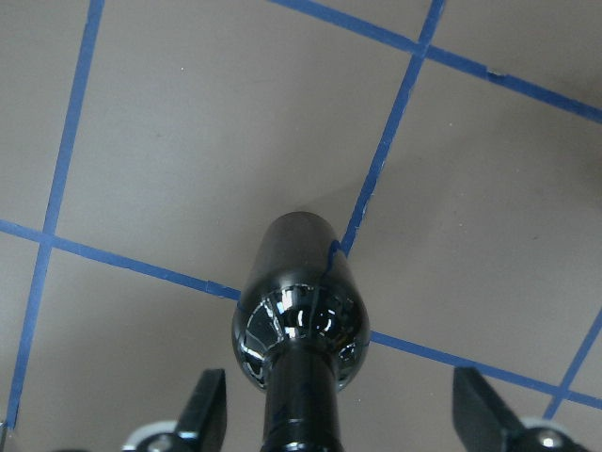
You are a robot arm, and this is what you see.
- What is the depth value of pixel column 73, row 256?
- 37.1 cm
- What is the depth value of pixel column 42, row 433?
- 41.3 cm
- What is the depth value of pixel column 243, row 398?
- 40.8 cm
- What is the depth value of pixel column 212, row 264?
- 37.5 cm
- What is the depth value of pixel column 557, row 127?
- 35.2 cm
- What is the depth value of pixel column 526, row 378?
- 40.8 cm
